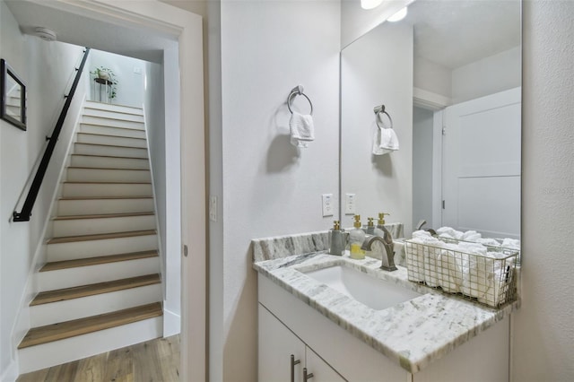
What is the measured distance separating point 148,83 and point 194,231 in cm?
298

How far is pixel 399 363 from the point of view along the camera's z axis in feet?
1.79

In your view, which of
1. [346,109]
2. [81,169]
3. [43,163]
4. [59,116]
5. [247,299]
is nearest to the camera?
[247,299]

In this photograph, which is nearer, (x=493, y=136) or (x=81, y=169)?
(x=493, y=136)

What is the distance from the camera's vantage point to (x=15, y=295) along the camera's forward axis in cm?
177

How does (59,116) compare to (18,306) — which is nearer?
(18,306)

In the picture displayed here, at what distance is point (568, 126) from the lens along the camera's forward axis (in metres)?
0.70

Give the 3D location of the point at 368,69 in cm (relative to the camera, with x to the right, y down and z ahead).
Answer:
(42, -63, 135)

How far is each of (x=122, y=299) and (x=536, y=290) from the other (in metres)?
2.75

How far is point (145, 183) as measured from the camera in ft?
11.5

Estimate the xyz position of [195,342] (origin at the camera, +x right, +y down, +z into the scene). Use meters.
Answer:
(-0.44, 0.74, 1.28)

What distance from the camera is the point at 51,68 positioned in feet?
8.60

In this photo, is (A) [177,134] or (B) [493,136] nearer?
(B) [493,136]

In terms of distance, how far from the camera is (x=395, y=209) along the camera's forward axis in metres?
1.25

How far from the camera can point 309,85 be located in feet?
4.38

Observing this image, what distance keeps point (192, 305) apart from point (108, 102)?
547 centimetres

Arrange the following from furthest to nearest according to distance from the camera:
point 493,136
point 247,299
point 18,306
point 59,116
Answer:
1. point 59,116
2. point 18,306
3. point 247,299
4. point 493,136

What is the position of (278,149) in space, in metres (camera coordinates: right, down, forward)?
(-0.04, -0.20, 1.24)

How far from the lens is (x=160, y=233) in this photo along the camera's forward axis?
2.77m

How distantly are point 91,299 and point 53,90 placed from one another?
2.15 m

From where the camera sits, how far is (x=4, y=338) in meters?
1.61

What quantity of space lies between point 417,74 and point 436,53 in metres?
0.10

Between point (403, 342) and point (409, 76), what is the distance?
3.55 feet
